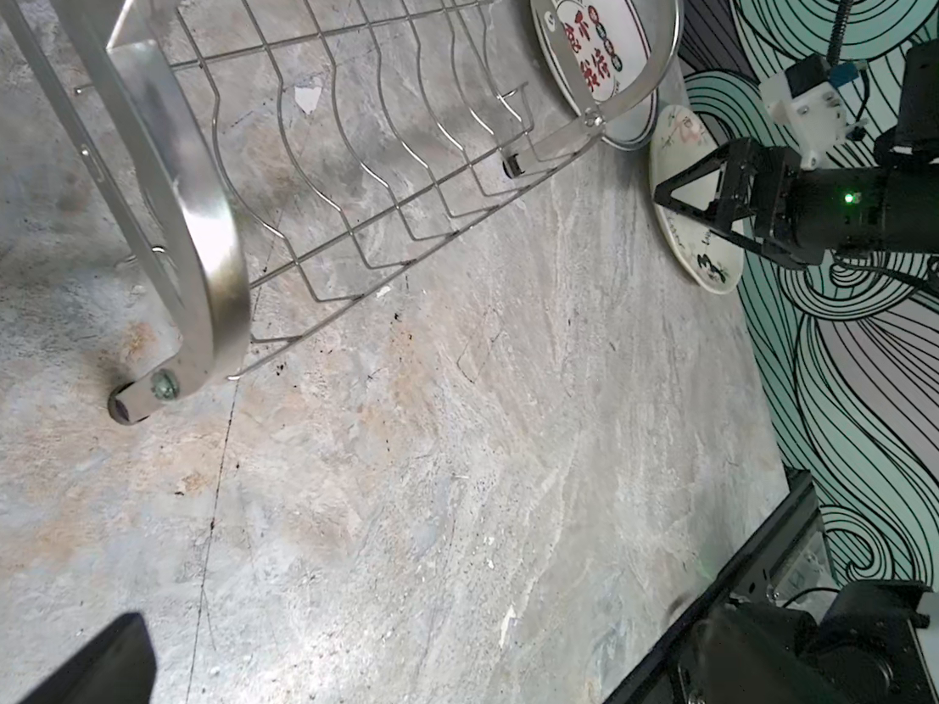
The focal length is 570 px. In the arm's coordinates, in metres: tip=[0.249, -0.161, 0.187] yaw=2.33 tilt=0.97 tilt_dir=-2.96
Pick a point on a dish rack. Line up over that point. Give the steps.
Dish rack: at (255, 2)
Going straight down, the gripper lands at: (139, 558)
Offset right in the picture ~ 0.023 m
Offset up in the picture ~ 0.267 m
Picture right, in the arm's axes = (cos(yaw), sin(yaw)) = (cos(2.33), sin(2.33)) = (-0.688, 0.725)
Picture up, in the arm's axes = (-sin(yaw), cos(yaw)) = (-0.725, -0.688)
Move = offset right * picture right + offset up * picture up = 0.023 * (-0.688, 0.725) + 0.267 * (-0.725, -0.688) = (-0.209, -0.167) m
New position = tip + move = (0.249, -0.161) + (-0.209, -0.167) = (0.040, -0.328) m
Length of the move = sqrt((-0.209)**2 + (-0.167)**2) = 0.268 m
Lined up before the move (within 0.02 m)? 0.268 >= 0.02, so no
